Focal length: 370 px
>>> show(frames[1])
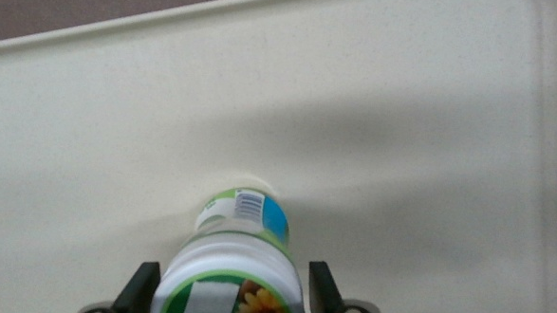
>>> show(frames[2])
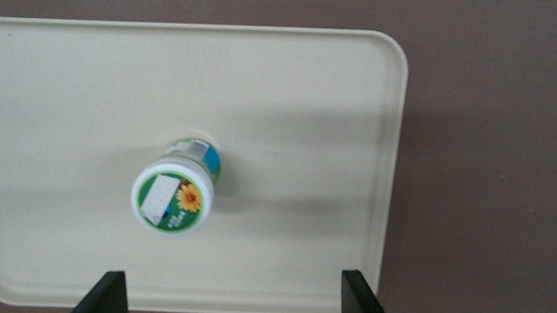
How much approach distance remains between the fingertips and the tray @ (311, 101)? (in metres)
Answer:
~0.168 metres
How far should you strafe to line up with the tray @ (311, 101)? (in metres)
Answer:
Right 0.054 metres
